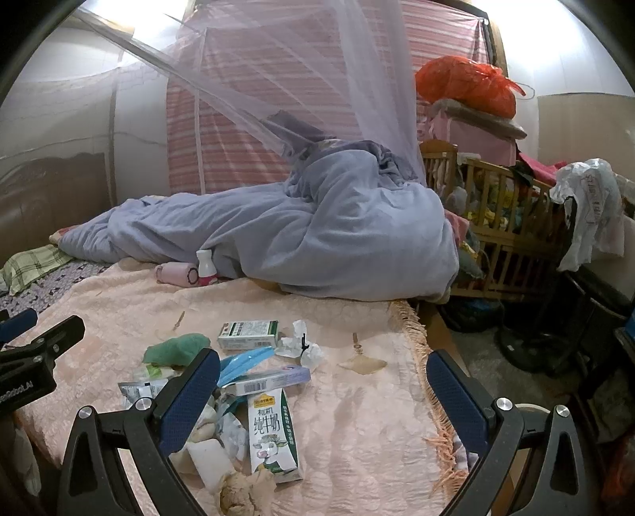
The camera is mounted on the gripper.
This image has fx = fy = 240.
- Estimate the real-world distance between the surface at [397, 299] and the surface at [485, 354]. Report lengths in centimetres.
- I get 85.4cm.
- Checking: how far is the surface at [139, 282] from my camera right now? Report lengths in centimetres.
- Maybe 59.1cm.
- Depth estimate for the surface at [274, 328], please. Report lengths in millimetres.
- Depth: 417mm.
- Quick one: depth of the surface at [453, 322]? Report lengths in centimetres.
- Roughly 107.6cm.
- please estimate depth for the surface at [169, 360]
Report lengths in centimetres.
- Maybe 33.8cm.
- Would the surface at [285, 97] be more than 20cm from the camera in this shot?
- yes
